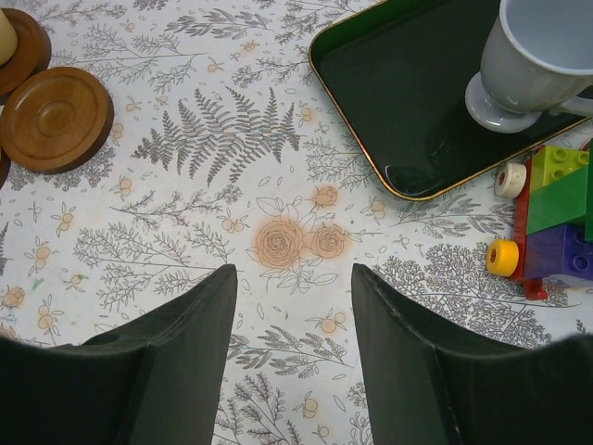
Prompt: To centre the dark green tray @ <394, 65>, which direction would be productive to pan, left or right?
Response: Right.

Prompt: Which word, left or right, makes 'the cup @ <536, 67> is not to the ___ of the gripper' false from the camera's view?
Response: Right.

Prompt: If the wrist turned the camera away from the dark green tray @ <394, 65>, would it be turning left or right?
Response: Left.

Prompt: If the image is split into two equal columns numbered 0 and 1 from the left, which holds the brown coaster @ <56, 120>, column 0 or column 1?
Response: Column 0.

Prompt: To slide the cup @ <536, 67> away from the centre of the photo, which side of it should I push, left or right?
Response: Left.

